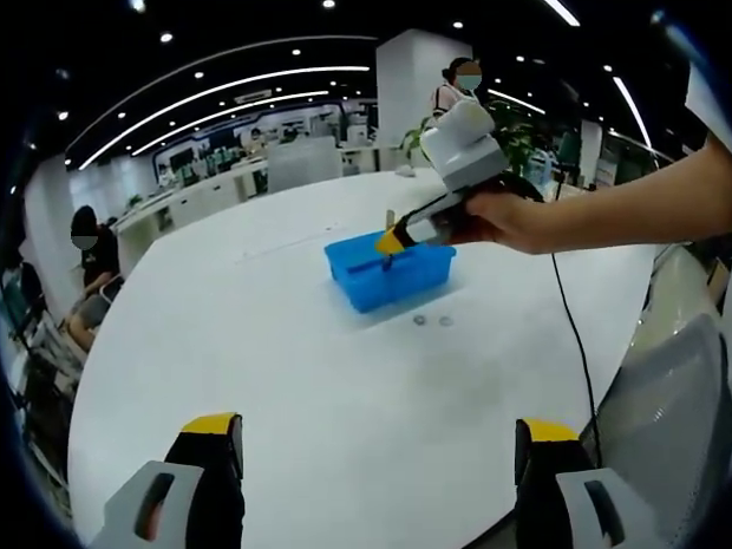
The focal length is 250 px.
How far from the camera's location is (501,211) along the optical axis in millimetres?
201

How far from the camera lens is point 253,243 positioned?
0.563m

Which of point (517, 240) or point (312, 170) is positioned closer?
point (517, 240)

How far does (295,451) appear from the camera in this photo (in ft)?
0.596

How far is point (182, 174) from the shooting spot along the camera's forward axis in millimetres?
3460

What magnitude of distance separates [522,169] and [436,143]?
0.604 metres

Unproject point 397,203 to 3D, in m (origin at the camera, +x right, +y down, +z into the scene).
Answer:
(0.089, -0.208, 0.707)

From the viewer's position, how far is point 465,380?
0.231 metres

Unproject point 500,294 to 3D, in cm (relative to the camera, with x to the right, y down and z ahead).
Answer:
(20.4, 2.8, 34.2)

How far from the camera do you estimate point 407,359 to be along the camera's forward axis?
0.264 meters

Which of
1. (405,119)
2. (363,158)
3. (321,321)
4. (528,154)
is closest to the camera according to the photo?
(321,321)

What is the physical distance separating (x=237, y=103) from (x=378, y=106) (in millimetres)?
3006

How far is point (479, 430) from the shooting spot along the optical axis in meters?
0.182

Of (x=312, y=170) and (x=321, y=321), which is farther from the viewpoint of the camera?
(x=312, y=170)

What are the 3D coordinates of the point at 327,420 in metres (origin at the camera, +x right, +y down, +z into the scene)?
(-0.039, 0.140, 0.209)

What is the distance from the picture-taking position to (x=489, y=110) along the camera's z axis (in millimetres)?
526

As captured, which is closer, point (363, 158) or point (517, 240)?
point (517, 240)

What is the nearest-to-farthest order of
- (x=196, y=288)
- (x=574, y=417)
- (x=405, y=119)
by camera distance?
1. (x=574, y=417)
2. (x=196, y=288)
3. (x=405, y=119)

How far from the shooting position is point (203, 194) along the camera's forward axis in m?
1.984

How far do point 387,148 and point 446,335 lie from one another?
2.941 metres

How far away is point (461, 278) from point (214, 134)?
5.287m

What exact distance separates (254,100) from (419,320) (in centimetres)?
538.8

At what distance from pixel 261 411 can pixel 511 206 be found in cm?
32.2
